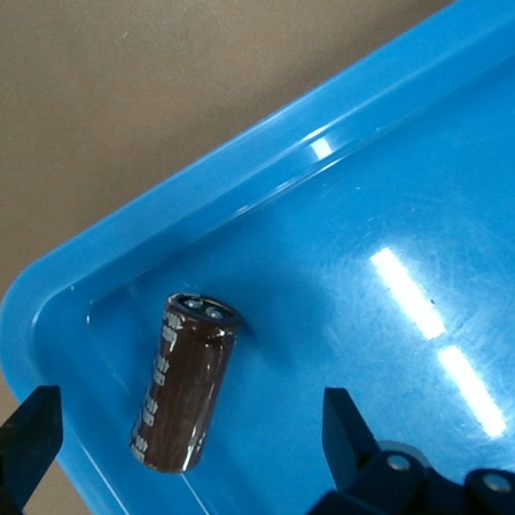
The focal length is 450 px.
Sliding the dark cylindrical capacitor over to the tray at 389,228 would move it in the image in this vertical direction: up.
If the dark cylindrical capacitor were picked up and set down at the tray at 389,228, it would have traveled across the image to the right.
